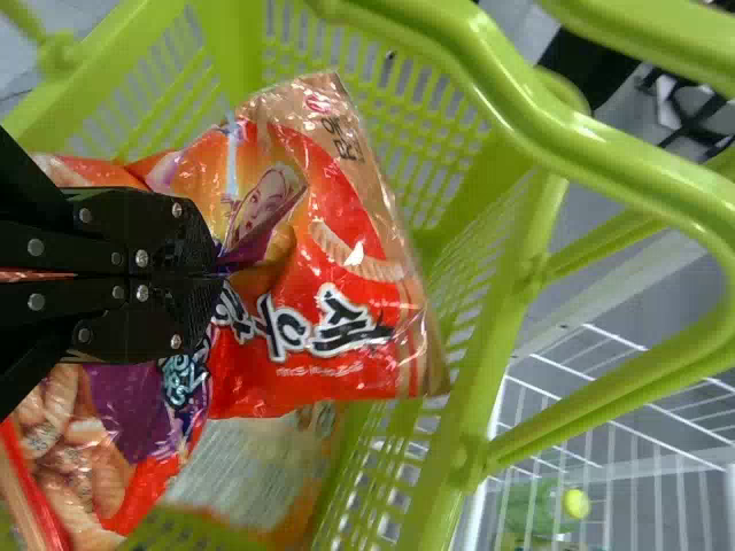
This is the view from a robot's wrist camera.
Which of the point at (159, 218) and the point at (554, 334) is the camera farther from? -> the point at (554, 334)
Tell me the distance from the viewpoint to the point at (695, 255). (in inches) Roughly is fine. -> approx. 10 inches
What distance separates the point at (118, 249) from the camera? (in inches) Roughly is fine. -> approx. 5 inches
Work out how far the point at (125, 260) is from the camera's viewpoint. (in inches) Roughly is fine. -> approx. 5 inches
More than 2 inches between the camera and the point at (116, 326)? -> yes
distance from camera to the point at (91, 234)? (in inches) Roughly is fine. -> approx. 4 inches
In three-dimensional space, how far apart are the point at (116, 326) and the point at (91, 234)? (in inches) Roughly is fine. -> approx. 1 inch
